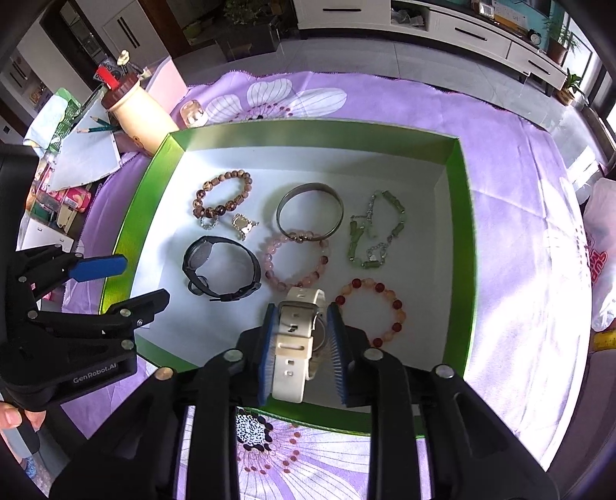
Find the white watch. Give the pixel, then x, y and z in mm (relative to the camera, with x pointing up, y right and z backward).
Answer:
(295, 346), at (-55, -5, -129)

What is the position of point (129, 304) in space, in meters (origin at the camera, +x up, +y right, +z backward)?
(-0.033, -0.108, -0.115)

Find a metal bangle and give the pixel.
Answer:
[310,212]

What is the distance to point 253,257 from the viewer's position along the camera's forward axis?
0.20 m

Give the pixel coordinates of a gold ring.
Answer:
(243, 225)

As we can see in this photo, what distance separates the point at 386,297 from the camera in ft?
0.60

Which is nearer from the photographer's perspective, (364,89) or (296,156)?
(296,156)

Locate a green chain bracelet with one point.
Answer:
(375,231)

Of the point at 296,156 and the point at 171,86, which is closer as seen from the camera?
the point at 296,156

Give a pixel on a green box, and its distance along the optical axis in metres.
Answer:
(127,227), 0.174 metres

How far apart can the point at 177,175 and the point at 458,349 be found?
297mm

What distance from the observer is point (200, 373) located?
0.07m

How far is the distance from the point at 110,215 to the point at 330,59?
4.458 feet

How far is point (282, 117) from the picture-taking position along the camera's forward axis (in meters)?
0.27

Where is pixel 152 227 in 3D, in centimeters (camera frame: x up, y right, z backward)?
(2.4, -15.6, -20.7)

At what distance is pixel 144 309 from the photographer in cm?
12.4

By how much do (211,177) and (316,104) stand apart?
165mm

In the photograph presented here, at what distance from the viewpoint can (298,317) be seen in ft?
0.44

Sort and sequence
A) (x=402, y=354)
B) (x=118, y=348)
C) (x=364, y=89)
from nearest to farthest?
1. (x=118, y=348)
2. (x=402, y=354)
3. (x=364, y=89)

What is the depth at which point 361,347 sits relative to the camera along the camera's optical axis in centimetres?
8.0

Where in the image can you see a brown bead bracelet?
(223, 194)

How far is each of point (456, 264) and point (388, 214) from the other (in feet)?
0.27

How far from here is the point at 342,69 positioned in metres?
0.97
